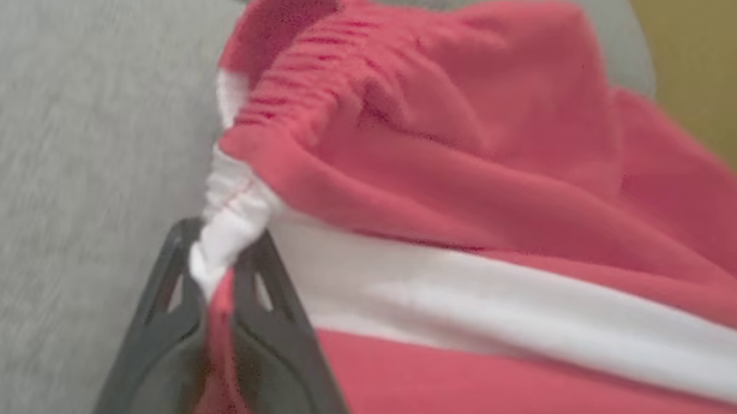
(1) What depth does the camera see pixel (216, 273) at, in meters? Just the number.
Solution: 0.084
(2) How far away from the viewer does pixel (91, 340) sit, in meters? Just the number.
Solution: 0.110
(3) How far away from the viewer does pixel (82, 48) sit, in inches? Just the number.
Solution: 6.0
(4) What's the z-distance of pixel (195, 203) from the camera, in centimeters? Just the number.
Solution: 14.5
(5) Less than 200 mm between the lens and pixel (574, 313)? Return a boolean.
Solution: true
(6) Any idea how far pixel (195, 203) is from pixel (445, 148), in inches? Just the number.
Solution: 2.6
